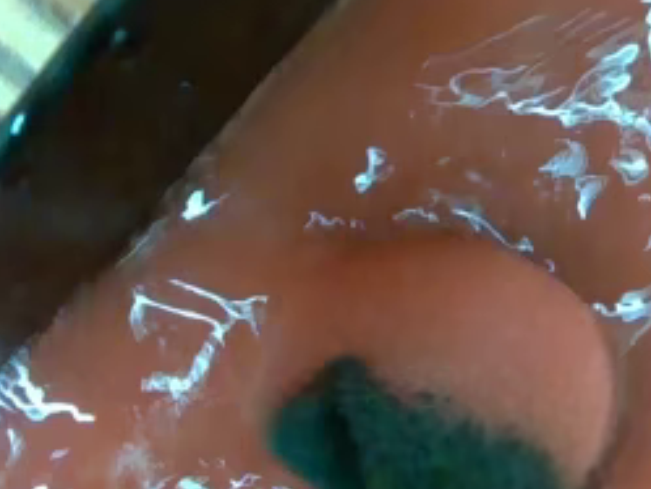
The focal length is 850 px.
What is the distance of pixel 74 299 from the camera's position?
10.6cm

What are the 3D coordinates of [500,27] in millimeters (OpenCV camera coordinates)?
(20, -24, 92)

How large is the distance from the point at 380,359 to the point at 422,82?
32 mm

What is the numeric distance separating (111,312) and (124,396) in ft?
0.035

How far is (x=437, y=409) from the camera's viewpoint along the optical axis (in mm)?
91

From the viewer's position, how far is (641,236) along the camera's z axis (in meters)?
0.098

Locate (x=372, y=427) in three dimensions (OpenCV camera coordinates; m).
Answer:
(0.005, 0.019, 0.093)

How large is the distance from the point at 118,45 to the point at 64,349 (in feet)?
0.123

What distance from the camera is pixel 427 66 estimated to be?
0.095 metres

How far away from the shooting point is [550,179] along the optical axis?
97 mm

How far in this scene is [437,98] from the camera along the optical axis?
9.6 cm

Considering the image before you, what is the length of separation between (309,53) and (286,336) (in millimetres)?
33

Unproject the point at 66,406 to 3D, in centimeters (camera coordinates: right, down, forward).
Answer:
(-3.1, 1.9, 11.1)

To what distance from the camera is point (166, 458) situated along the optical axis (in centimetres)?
11.0

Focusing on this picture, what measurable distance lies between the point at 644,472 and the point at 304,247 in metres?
0.052

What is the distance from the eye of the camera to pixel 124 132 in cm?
9.9

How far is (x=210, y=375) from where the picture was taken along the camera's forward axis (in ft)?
0.350

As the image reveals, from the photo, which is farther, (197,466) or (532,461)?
(197,466)
